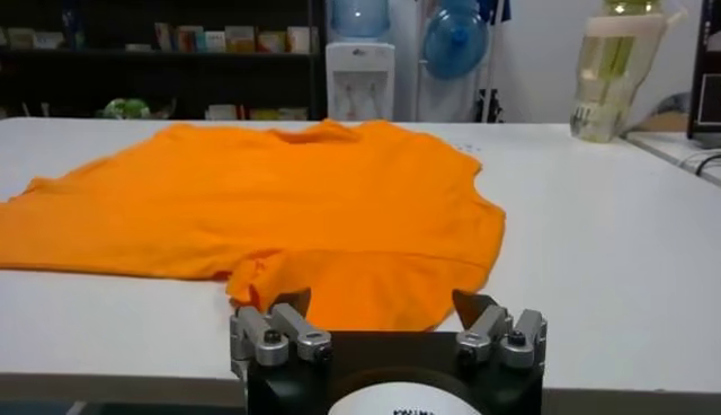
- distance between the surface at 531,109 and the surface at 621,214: 1824mm.
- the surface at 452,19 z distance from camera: 1569mm.
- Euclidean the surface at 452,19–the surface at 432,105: 504mm.
